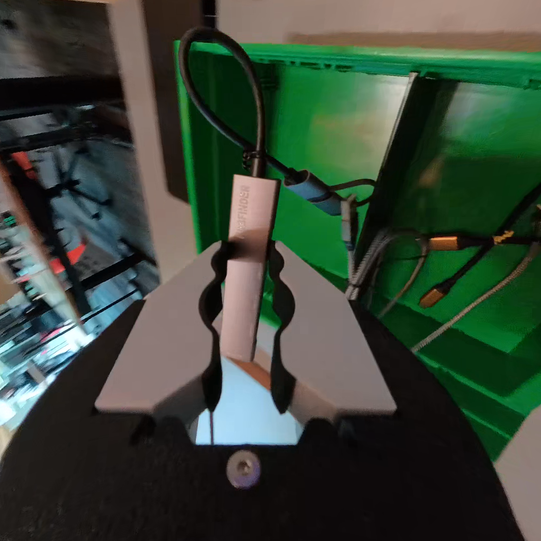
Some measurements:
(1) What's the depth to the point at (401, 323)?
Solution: Maybe 11.0 in.
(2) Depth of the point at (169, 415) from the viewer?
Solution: Roughly 2.4 in.
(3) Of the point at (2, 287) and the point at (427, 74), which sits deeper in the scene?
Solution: Farther: the point at (2, 287)
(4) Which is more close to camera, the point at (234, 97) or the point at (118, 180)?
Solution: The point at (234, 97), I think.
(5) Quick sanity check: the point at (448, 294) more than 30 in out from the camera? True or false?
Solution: False
